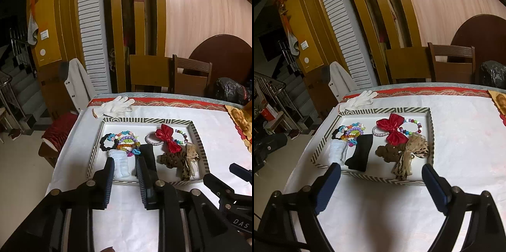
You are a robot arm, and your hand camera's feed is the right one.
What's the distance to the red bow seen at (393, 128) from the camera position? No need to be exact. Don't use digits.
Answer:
Thirty-three centimetres
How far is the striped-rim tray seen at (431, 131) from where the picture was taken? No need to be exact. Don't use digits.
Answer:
Twenty-nine centimetres
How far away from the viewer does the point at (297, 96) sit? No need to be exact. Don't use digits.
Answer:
Two hundred twenty centimetres
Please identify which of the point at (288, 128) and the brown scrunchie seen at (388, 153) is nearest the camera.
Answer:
The brown scrunchie seen at (388, 153)
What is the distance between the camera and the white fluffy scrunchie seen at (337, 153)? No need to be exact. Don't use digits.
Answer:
Thirty centimetres
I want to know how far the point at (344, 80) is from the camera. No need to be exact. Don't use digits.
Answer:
Ninety-four centimetres
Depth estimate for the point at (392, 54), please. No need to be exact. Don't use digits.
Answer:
Eighty-four centimetres
